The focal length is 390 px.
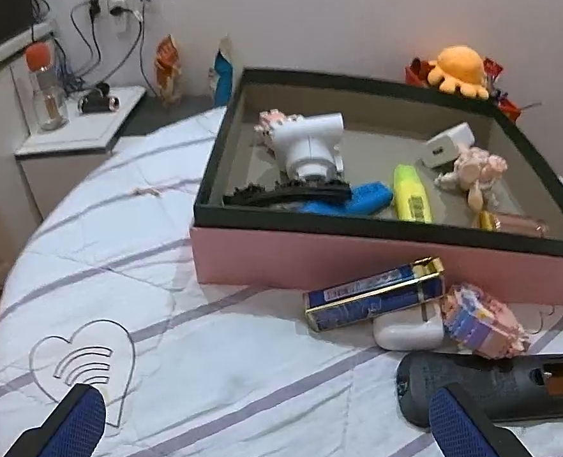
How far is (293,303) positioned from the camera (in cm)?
23.1

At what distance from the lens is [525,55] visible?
3.529 feet

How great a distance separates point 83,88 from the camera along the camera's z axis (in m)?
1.151

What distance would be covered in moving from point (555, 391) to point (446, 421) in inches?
5.81

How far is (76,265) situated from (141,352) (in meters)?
0.088

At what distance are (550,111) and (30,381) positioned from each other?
1.646 metres

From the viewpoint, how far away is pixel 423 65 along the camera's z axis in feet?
3.458

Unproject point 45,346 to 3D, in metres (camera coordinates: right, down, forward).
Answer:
(-0.137, 0.066, 0.192)

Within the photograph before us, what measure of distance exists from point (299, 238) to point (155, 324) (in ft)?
0.313

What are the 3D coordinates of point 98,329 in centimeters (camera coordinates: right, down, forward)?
(-10.6, 5.7, 20.4)

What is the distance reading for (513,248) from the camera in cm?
21.1

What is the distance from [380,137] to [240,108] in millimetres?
144

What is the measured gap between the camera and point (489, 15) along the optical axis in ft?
3.293

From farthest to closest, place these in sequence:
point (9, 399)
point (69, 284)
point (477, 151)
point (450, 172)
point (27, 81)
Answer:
point (27, 81)
point (450, 172)
point (477, 151)
point (69, 284)
point (9, 399)

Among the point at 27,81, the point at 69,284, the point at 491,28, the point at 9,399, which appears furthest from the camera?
the point at 491,28

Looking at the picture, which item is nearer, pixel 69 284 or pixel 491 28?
pixel 69 284

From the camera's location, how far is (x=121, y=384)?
181 millimetres

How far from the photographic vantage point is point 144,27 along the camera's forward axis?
1062 millimetres

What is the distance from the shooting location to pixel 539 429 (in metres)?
0.168

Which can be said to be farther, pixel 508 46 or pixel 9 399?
pixel 508 46

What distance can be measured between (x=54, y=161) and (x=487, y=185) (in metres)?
1.019

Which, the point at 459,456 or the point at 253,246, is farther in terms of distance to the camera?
the point at 253,246

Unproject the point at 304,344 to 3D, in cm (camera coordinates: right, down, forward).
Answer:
(1.3, 6.4, 21.0)
